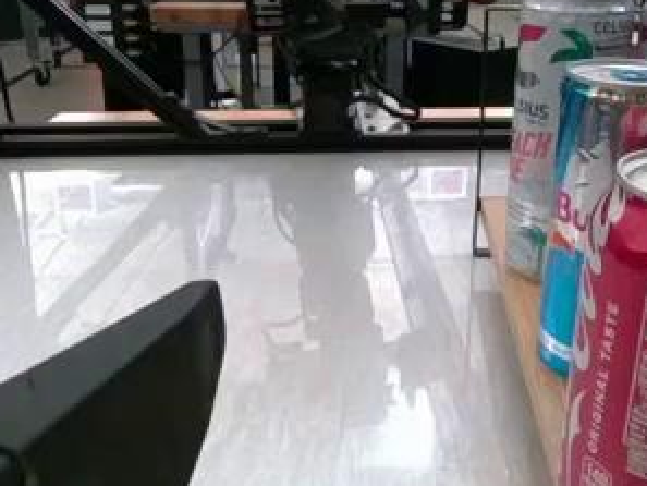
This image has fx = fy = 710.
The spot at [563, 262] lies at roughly 297 millimetres from the camera.
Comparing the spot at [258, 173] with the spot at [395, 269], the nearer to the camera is the spot at [395, 269].
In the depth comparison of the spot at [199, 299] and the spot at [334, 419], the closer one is the spot at [199, 299].
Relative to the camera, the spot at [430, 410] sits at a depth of 360 millimetres.
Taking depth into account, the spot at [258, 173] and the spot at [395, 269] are 244 millimetres apart.
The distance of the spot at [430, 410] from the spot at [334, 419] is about 48 millimetres.
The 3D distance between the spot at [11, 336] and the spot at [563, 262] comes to 323 millimetres.
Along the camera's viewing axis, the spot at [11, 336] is 442 millimetres out.
